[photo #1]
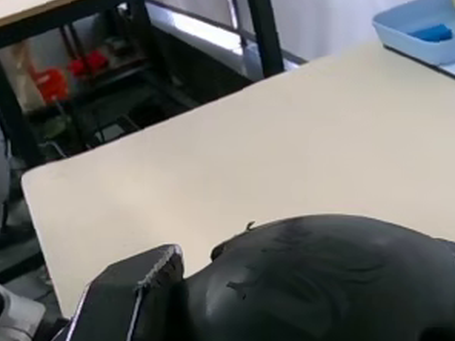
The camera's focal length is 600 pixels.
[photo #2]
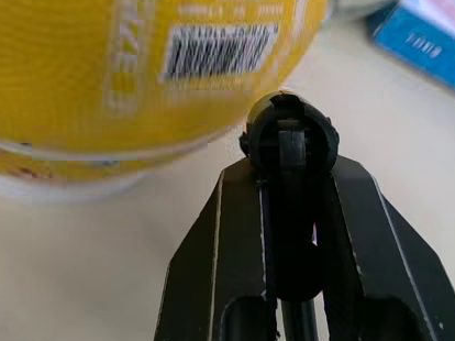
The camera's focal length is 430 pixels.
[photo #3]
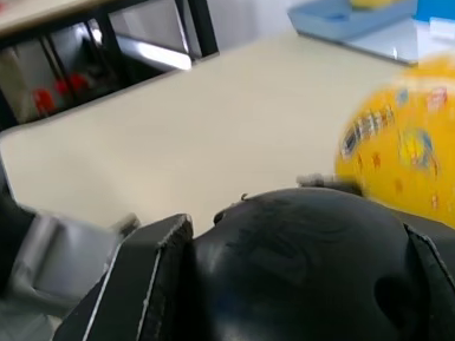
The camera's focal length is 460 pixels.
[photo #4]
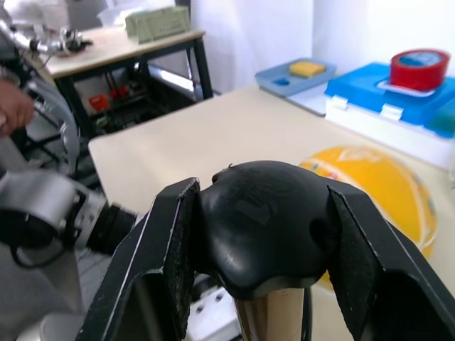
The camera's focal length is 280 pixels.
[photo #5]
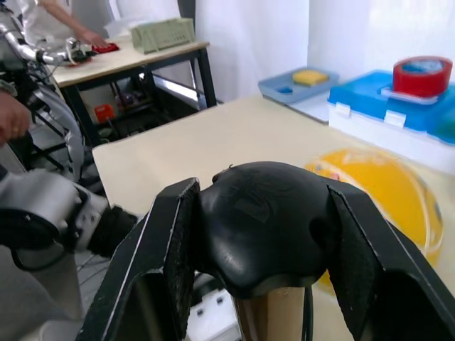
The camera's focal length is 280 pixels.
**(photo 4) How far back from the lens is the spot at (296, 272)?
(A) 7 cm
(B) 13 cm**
A

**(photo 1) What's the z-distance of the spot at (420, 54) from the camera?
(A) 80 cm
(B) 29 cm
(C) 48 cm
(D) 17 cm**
A

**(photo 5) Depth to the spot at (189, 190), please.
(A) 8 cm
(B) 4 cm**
A

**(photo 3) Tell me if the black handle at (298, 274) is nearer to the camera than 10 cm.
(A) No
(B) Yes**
B

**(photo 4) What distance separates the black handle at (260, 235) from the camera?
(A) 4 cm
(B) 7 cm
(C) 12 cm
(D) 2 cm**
B

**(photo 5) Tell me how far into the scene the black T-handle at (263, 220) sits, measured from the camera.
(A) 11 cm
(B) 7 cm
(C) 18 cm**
B

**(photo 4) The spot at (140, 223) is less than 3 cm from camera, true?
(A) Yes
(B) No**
B

